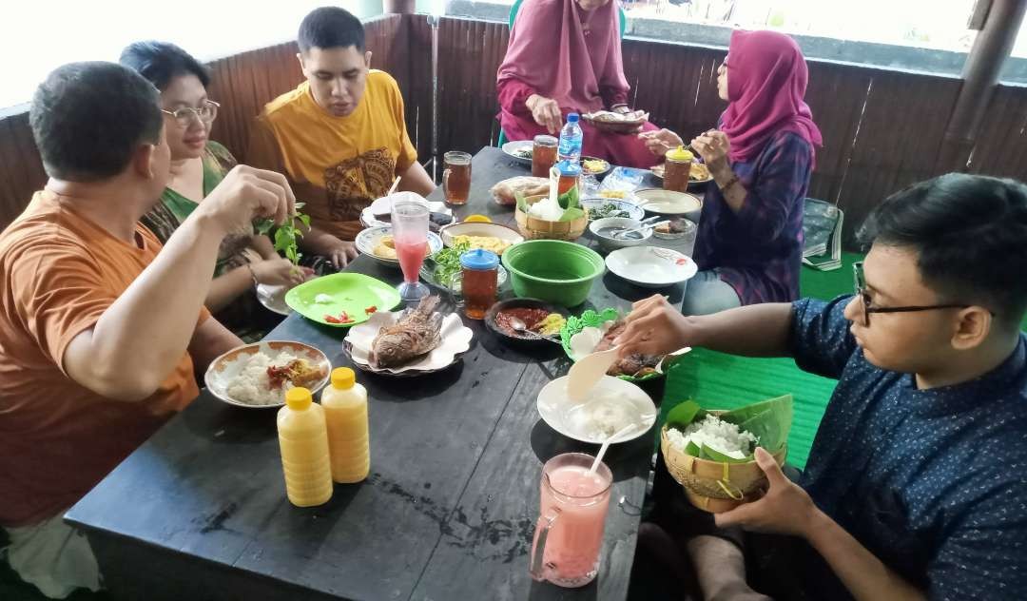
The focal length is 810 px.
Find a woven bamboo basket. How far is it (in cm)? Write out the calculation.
Location: (715, 476)
Opposite edges: (667, 467), (765, 487)
Span in the image = sqrt((765 - 667)**2 + (487 - 467)**2) = 100 px
Real span ~ 13.7 cm
Distance from the camera = focal length * real span / span in the image = 810 * 13.7 / 100 = 111.0 cm
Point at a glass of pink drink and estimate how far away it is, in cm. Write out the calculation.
Location: (570, 521)
Opposite edges: (561, 586), (580, 453)
Span in the image = sqrt((580 - 561)**2 + (586 - 453)**2) = 134 px
Real span ~ 16.1 cm
Distance from the camera = focal length * real span / span in the image = 810 * 16.1 / 134 = 97.3 cm
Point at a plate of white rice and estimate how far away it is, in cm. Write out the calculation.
Location: (255, 378)
Opposite edges: (204, 381), (329, 361)
Span in the image = sqrt((329 - 204)**2 + (381 - 361)**2) = 127 px
Real span ~ 19.2 cm
Distance from the camera = focal length * real span / span in the image = 810 * 19.2 / 127 = 122.5 cm
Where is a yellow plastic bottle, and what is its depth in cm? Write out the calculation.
Location: (304, 449)
Opposite edges: (297, 386), (310, 506)
Span in the image = sqrt((310 - 297)**2 + (506 - 386)**2) = 121 px
Real span ~ 14.8 cm
Distance from the camera = focal length * real span / span in the image = 810 * 14.8 / 121 = 99.1 cm
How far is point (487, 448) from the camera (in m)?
1.163
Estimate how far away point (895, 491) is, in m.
1.148
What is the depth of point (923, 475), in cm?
110.3
